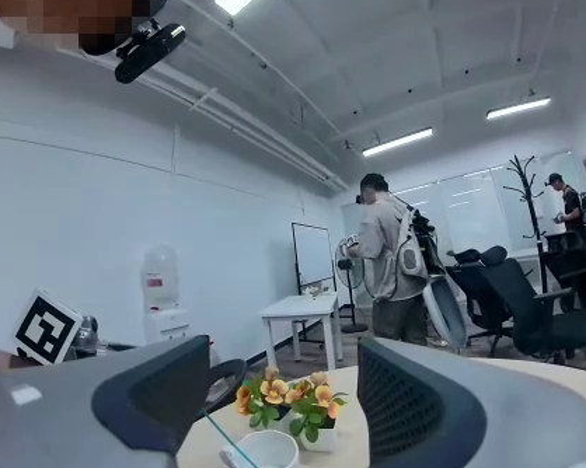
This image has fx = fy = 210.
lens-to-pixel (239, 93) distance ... 2.66m
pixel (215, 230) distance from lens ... 2.23m
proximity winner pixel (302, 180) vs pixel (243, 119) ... pixel (243, 119)
